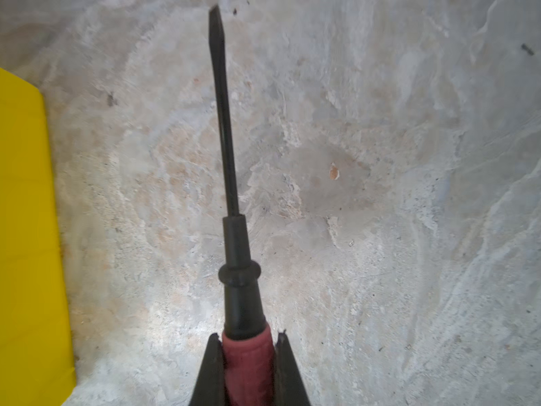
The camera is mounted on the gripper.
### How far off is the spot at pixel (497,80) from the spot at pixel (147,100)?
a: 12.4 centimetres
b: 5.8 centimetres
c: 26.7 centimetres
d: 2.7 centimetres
c

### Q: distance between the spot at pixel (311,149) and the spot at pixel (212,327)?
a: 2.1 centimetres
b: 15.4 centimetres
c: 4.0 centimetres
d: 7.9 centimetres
b

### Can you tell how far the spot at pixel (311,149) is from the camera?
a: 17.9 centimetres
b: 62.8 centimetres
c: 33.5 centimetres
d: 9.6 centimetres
a

